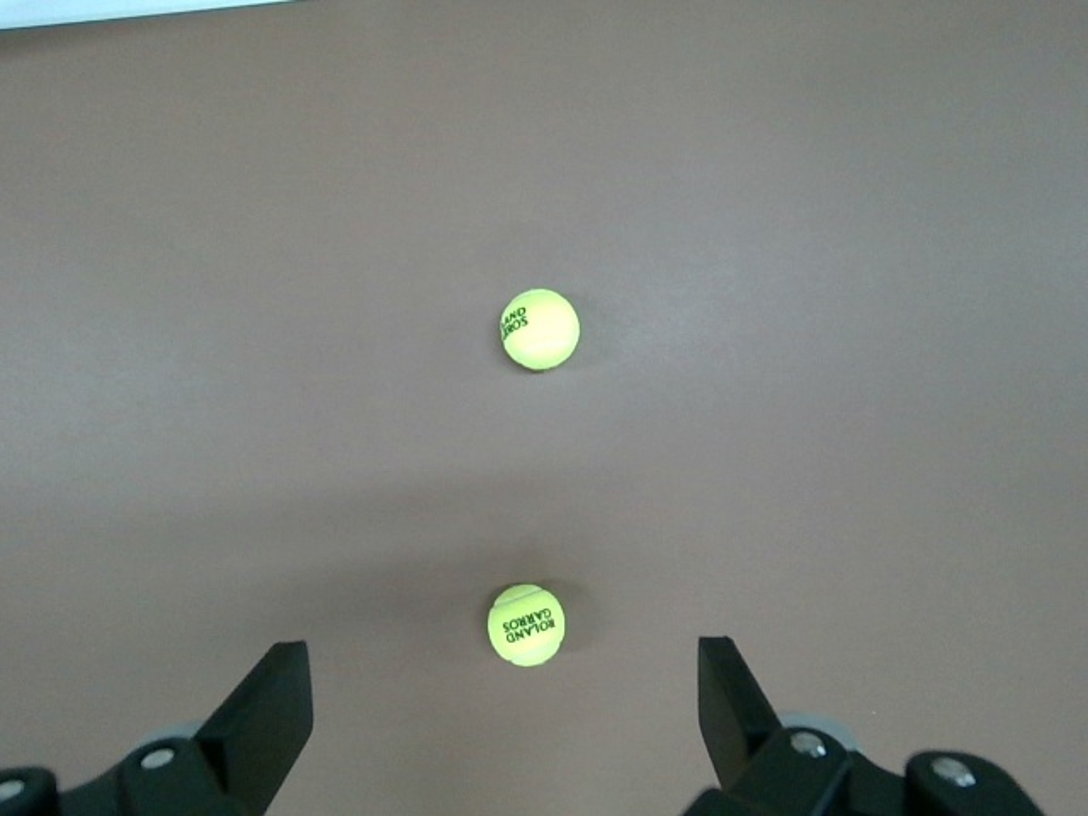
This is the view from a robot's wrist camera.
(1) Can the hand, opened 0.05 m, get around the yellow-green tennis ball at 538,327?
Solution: nope
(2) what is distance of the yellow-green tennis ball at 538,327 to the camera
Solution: 53.6 cm
